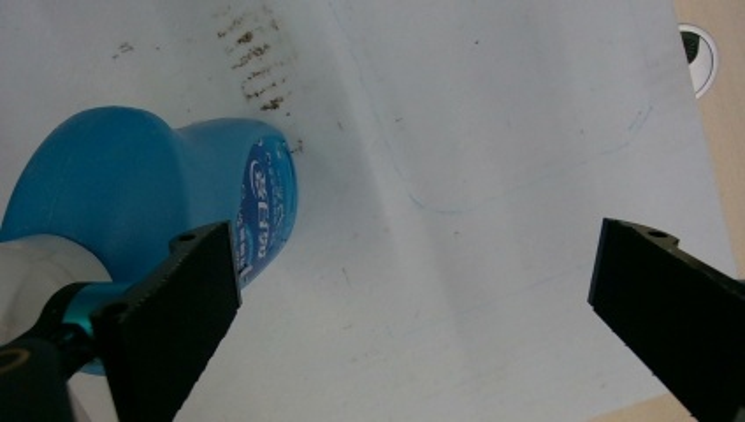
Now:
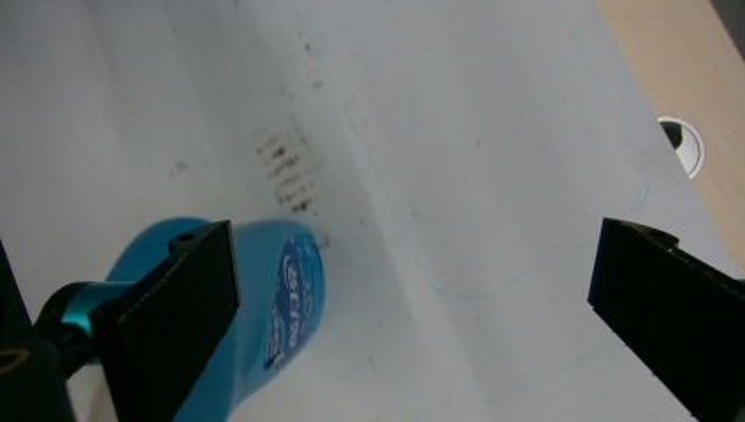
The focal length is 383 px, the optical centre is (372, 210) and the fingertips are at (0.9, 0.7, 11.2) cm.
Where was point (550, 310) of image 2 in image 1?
[531, 229]
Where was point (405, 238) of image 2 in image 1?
[386, 146]
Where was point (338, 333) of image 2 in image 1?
[310, 244]
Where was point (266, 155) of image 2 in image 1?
[229, 41]
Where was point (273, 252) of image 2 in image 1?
[238, 156]
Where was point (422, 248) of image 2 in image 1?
[404, 159]
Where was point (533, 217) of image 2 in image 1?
[525, 131]
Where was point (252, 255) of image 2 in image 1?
[212, 158]
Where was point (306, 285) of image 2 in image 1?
[276, 193]
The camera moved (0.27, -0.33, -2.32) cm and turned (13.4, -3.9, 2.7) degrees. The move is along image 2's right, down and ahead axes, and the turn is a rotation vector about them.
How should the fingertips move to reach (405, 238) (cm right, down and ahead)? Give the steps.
Same point in image 1: (386, 146)
Lens distortion: small
With the camera's turn undone = (386, 146) rotated by (-13.4, 3.9, -2.7) degrees = (411, 235)
Shift in x = 411 − 405 = 6 px, too small to triangulate
Depth ≈ 28.7 cm
Right of the camera = (x − centre x) × depth / focal length = (405 − 372) × 28.7 / 383 = 2.5 cm
Down from the camera = (y − centre y) × depth / focal length = (238 − 210) × 28.7 / 383 = 2.1 cm
From the fingertips = (right, down, depth) − fingertips = (2.5, 2.1, 28.7) − (0.9, 0.7, 11.2) = (1.6, 1.4, 17.5) cm
Would closing now pinch that exact spot? no
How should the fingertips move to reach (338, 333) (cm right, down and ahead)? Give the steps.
Same point in image 1: (310, 244)
Lens distortion: small
With the camera's turn undone = (310, 244) rotated by (-13.4, 3.9, -2.7) degrees = (338, 340)
Shift in y = 340 − 333 = 7 px, too small to triangulate
Depth ≈ 28.7 cm
Right of the camera = (x − centre x) × depth / focal length = (338 − 372) × 28.7 / 383 = -2.5 cm
Down from the camera = (y − centre y) × depth / focal length = (333 − 210) × 28.7 / 383 = 9.2 cm
From the fingertips = (right, down, depth) − fingertips = (-2.5, 9.2, 28.7) − (0.9, 0.7, 11.2) = (-3.4, 8.5, 17.5) cm
Would closing now pinch that exact spot? no
